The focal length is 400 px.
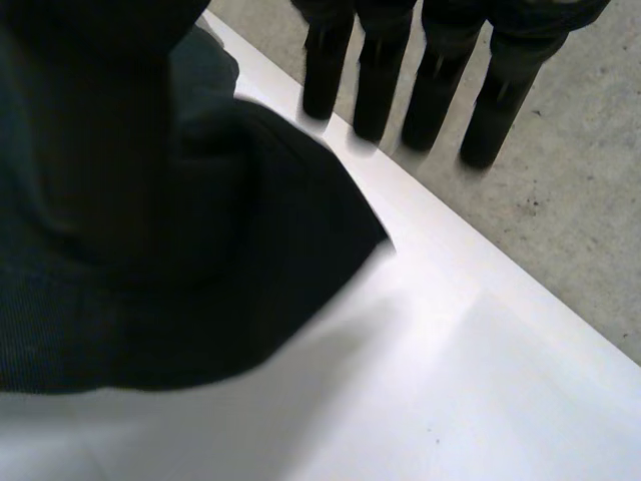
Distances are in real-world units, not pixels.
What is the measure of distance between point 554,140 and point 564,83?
0.230 feet

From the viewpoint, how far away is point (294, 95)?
2.123 ft

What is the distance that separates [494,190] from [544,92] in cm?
13.9

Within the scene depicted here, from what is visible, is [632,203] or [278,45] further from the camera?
[278,45]

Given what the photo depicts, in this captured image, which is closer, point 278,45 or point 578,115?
point 578,115

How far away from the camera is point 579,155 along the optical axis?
1.623 feet

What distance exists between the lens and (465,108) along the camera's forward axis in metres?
0.567

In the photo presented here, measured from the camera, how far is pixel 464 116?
0.570 metres

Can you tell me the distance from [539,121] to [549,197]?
10.1cm

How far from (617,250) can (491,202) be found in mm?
161

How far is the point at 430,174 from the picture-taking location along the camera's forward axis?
0.610 meters

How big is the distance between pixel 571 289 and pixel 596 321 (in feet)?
0.162

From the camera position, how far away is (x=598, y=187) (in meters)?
0.488

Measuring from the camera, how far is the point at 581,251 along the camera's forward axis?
0.509 m

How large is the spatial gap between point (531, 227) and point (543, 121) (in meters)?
0.141

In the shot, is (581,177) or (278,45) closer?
(581,177)

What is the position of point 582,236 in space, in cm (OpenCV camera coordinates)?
(34.3, 0.0, 50.6)

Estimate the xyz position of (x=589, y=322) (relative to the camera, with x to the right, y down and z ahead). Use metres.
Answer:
(0.358, 0.112, 0.514)

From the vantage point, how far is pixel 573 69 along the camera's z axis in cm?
48.5

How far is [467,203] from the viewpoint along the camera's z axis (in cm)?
58.5

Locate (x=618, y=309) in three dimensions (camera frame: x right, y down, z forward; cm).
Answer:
(38.3, 9.1, 49.6)
